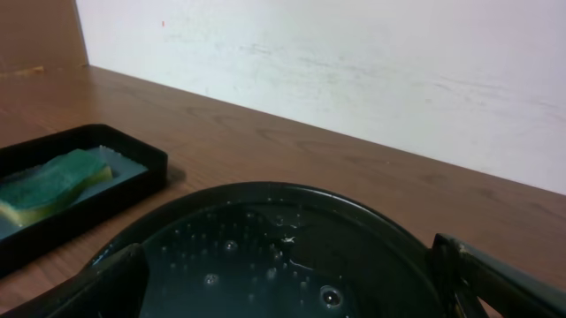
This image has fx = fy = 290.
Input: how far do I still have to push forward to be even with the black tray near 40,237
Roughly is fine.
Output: 14cm more.
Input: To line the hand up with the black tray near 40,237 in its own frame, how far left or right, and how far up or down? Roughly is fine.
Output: Move 23cm left and 11cm down.
